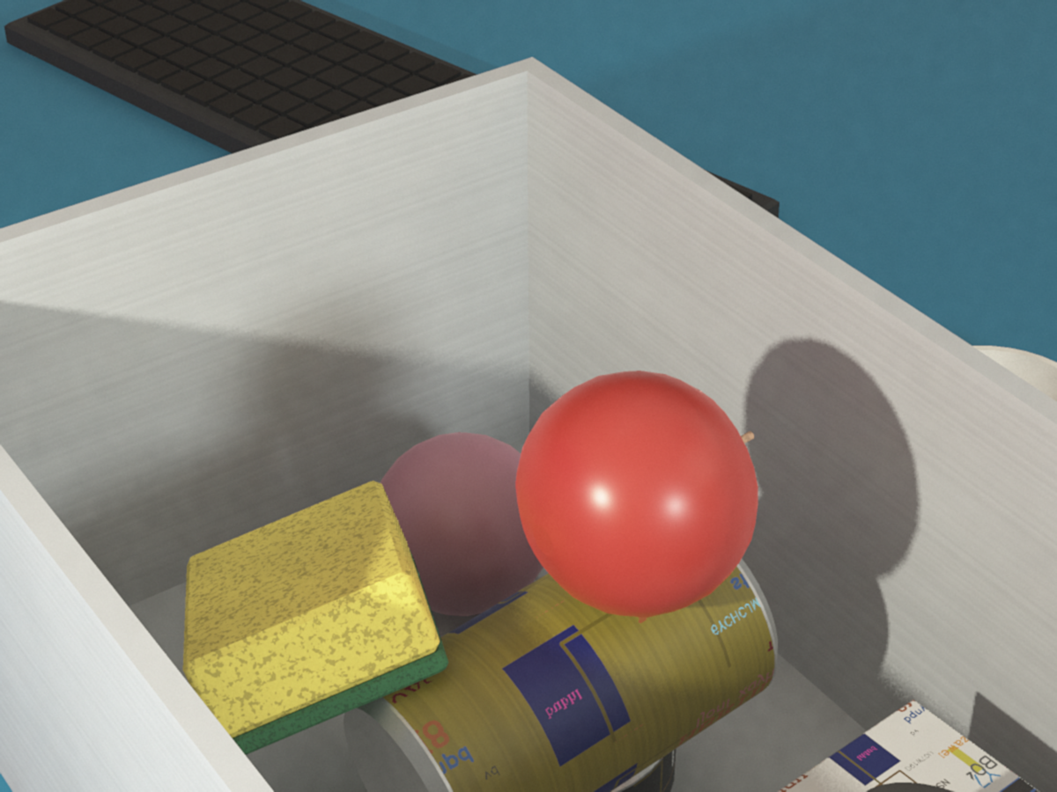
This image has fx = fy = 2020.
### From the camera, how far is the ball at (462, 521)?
70.2 cm

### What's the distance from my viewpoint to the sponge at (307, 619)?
56.6 cm

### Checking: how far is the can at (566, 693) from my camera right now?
58.0 cm

